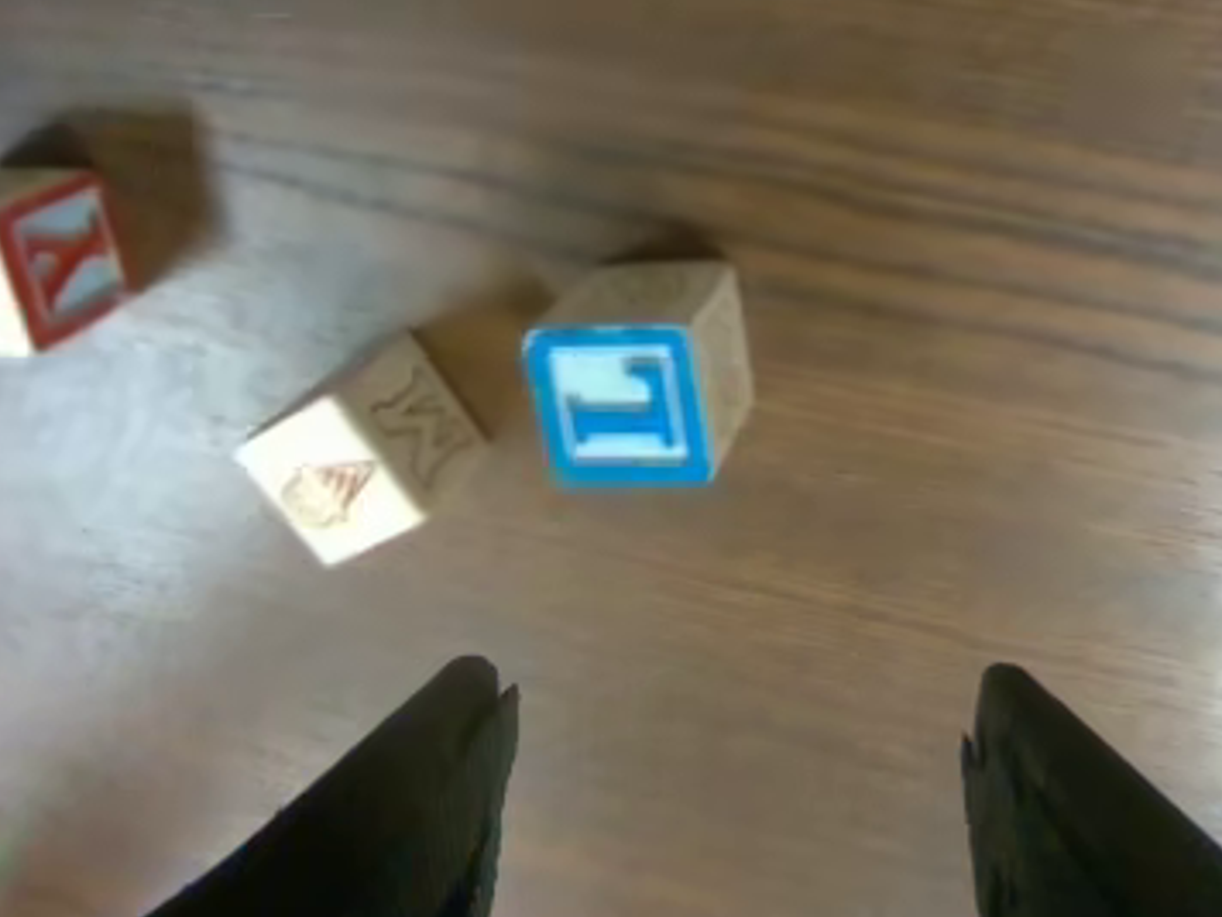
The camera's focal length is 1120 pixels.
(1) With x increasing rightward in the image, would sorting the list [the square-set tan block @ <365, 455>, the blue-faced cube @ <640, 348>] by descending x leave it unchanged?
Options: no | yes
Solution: no
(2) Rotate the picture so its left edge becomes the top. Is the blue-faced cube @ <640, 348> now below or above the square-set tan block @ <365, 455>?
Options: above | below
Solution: below
